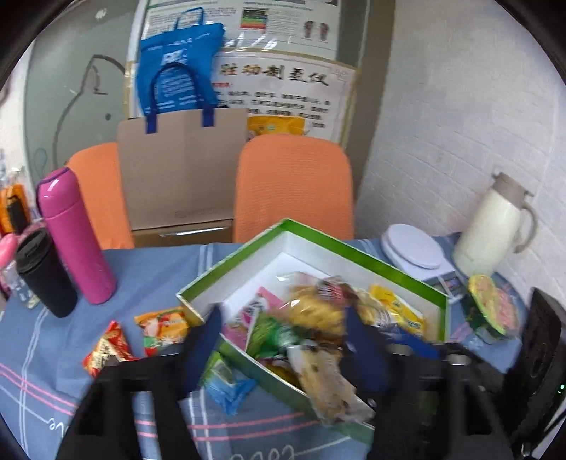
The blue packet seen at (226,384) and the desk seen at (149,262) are 252 millimetres apart.
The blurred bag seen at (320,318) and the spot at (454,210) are 618 millimetres apart.
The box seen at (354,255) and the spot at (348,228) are 406 millimetres apart.
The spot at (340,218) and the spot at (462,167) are 441 millimetres apart.
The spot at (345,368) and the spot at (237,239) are 523 millimetres apart.
